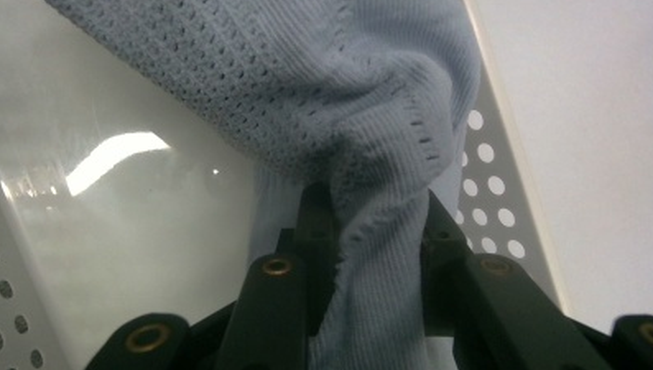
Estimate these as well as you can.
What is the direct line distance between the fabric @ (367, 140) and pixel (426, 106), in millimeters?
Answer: 18 millimetres
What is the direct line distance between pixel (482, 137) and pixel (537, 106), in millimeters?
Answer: 141 millimetres
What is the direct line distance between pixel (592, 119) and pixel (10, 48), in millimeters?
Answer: 369 millimetres
